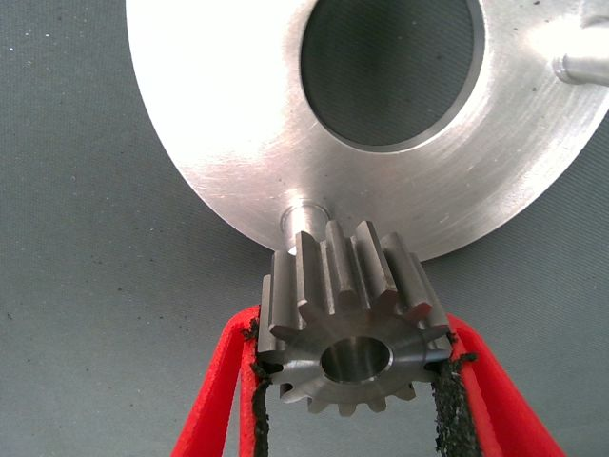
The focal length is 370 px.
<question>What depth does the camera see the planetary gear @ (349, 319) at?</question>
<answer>7.3cm</answer>
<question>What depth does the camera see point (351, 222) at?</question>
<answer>12.5cm</answer>
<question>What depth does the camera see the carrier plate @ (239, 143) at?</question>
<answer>10.9cm</answer>
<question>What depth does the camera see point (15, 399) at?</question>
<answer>16.4cm</answer>
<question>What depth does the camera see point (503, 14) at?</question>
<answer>9.8cm</answer>
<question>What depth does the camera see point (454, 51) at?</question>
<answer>10.6cm</answer>
